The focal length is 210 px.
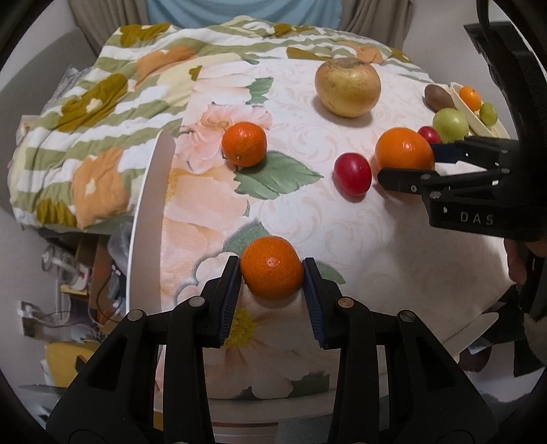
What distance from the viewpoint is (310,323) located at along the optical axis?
11.9cm

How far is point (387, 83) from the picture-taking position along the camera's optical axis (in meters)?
0.261

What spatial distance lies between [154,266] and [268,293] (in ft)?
0.263

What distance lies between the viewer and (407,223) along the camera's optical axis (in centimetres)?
15.2

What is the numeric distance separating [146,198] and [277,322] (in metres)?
0.115

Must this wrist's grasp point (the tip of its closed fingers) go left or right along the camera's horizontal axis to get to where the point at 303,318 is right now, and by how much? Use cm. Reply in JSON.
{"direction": "right", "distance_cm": 2.0}

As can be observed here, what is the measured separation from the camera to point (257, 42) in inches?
24.83

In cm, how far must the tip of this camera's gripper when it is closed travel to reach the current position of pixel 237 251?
2.6

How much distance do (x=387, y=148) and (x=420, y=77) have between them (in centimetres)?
96.4

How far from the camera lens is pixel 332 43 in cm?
67.9

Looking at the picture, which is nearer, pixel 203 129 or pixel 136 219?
pixel 136 219

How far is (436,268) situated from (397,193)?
7.7 cm

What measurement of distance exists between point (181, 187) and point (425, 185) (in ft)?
0.579

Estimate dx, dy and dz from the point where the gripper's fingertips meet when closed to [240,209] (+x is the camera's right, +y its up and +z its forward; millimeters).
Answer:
(-23, 35, 24)

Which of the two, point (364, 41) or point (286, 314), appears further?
point (364, 41)

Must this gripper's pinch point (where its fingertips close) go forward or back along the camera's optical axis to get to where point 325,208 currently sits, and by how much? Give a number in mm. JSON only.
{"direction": "forward", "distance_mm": 26}

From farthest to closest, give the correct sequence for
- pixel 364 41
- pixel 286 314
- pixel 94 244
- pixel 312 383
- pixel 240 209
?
1. pixel 364 41
2. pixel 94 244
3. pixel 240 209
4. pixel 286 314
5. pixel 312 383

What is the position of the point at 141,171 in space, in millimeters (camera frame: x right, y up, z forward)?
(-293, 84, 403)

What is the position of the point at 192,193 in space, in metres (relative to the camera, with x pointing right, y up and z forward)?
(-0.063, 0.013, 0.157)

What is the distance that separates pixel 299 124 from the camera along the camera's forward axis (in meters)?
0.197

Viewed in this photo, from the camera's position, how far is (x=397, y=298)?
0.125 metres

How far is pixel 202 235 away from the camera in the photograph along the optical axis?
0.144 m

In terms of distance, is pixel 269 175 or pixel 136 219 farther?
pixel 269 175

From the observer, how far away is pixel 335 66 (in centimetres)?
16.6

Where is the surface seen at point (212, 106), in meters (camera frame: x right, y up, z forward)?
(-0.067, 0.115, 0.209)

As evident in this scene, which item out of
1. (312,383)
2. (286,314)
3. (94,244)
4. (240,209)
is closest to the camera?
(312,383)

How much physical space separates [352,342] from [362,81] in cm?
20.2
